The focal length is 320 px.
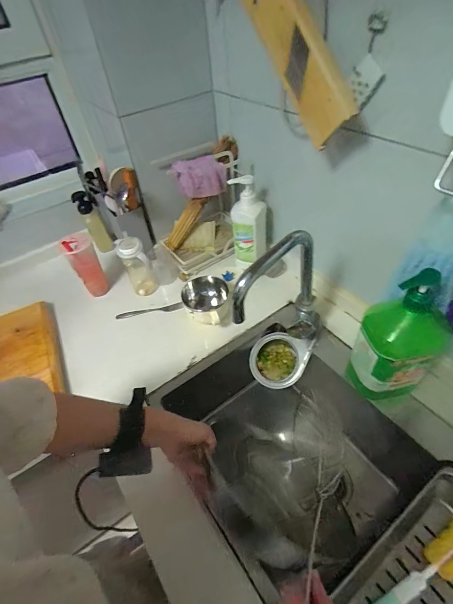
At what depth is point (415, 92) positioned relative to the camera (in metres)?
0.49

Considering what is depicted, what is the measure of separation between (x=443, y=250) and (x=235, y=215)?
46.9 cm

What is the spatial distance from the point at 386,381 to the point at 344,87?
51.5 cm

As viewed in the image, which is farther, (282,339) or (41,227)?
(41,227)

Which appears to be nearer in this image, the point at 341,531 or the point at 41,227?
the point at 341,531

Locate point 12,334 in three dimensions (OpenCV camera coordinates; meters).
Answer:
(-0.553, 0.085, 0.816)

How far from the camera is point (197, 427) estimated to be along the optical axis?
1.671 ft

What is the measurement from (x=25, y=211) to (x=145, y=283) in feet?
1.56

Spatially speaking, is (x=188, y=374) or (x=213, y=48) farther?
(x=213, y=48)

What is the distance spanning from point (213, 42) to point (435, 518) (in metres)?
1.12

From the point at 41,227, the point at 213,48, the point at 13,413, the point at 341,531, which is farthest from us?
the point at 41,227

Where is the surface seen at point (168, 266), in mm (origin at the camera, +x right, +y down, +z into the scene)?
(-181, -110, 995)

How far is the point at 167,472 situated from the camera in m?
0.57

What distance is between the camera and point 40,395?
379 mm

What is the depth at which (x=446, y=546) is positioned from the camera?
1.663 feet

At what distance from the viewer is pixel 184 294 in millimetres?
779

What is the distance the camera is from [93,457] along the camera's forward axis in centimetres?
43.3

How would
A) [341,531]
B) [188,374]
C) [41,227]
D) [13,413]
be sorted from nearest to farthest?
1. [13,413]
2. [341,531]
3. [188,374]
4. [41,227]

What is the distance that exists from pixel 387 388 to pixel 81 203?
3.159 ft

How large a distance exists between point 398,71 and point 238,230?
1.496ft

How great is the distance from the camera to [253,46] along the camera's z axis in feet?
2.54

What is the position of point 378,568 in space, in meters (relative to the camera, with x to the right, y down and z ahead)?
(0.251, 0.440, 0.522)

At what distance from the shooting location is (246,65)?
82.3 centimetres
